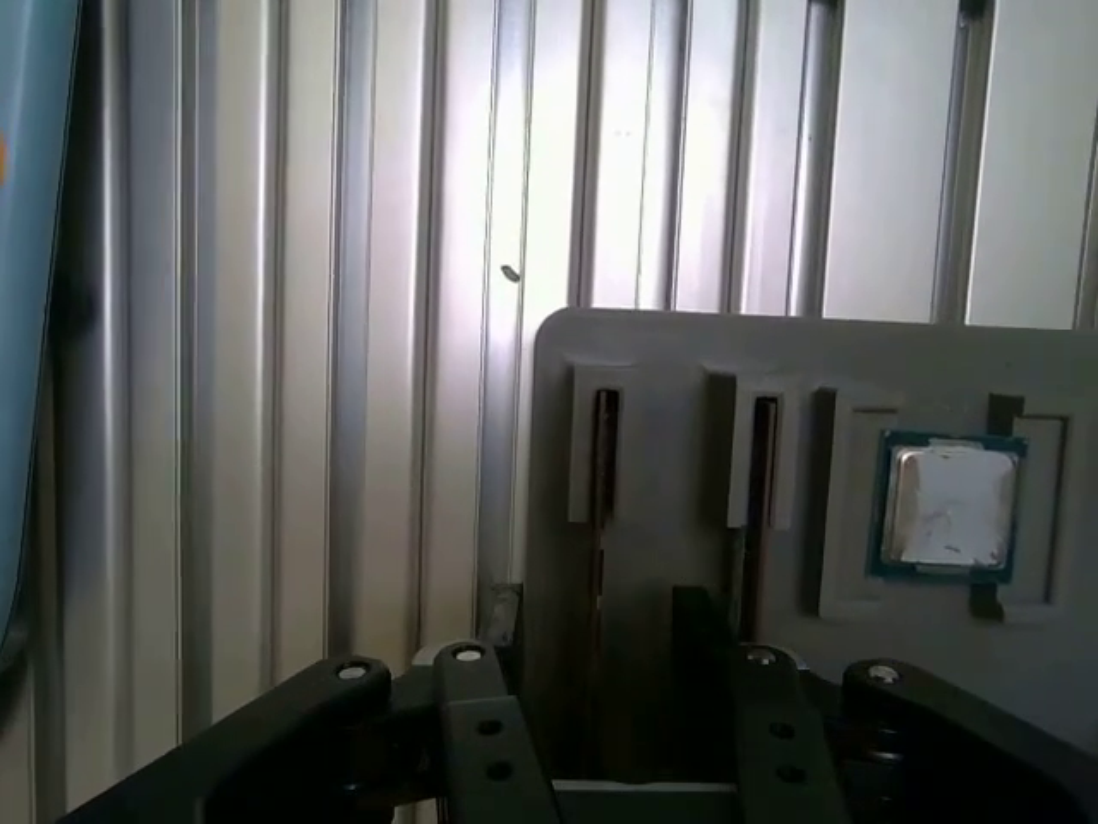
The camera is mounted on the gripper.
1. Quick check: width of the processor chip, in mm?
around 35 millimeters
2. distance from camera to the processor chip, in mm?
around 165 millimeters
